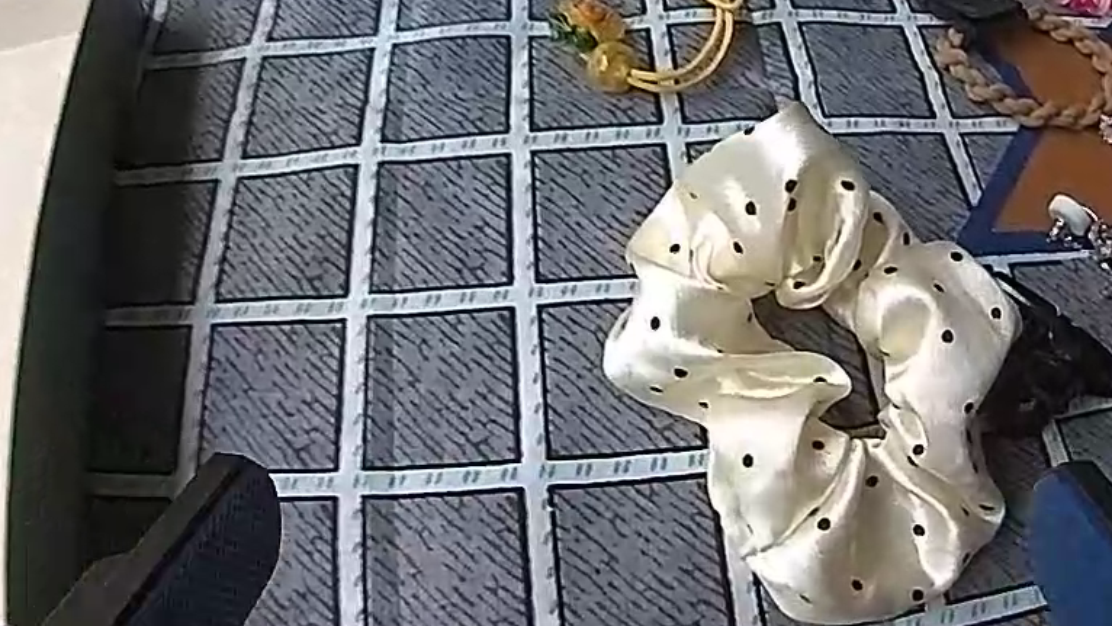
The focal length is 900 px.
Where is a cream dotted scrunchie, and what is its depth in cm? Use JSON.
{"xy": [860, 527], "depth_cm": 15.6}
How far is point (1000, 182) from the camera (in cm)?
23.0
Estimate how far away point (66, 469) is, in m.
0.155
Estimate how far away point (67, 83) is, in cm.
18.4
